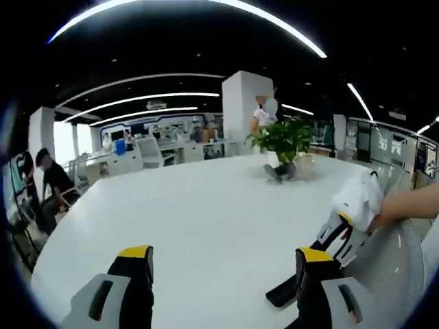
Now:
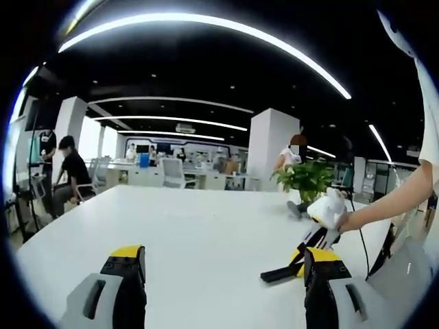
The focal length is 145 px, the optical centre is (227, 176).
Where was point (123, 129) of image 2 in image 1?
[94, 122]
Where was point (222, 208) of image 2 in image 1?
[199, 180]
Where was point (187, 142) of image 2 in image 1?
[161, 118]
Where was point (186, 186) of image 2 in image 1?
[165, 163]
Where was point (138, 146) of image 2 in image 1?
[112, 133]
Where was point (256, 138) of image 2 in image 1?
[229, 102]
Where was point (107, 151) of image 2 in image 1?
[83, 148]
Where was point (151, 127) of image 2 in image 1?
[121, 111]
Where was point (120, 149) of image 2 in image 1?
[95, 142]
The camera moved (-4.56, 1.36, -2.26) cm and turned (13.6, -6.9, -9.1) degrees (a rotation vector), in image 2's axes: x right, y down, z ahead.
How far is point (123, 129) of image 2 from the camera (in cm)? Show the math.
Same point in image 1: (94, 122)
Lens distortion: too large to triangulate
Estimated depth ≈ 431.6 cm
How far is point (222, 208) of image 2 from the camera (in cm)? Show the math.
Same point in image 1: (199, 180)
Lens distortion: small
Without the rotation = (199, 180) rotated by (-13.6, 6.9, 9.1) degrees = (213, 212)
Shift in x = 213 − 222 = -9 px, too small to triangulate
Estimated depth ≈ 76.0 cm
